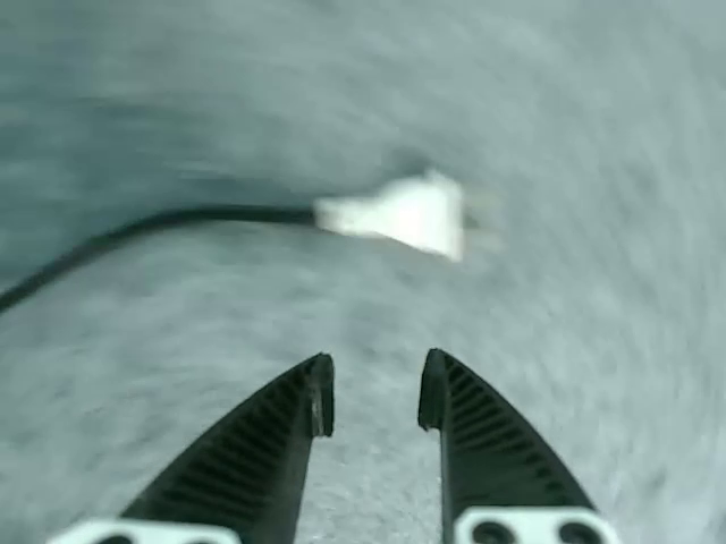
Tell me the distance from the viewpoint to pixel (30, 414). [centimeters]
The depth is 16.2 cm.
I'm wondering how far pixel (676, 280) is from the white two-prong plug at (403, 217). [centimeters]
It's about 9.7 cm.
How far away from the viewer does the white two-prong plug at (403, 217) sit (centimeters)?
Depth: 16.2 cm.
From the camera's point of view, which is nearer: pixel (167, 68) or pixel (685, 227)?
Pixel (167, 68) is closer.
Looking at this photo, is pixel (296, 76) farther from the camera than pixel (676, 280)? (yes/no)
No.
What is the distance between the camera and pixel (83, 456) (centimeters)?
Roughly 16.6 cm.
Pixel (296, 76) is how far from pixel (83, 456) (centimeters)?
They're about 13.8 cm apart.
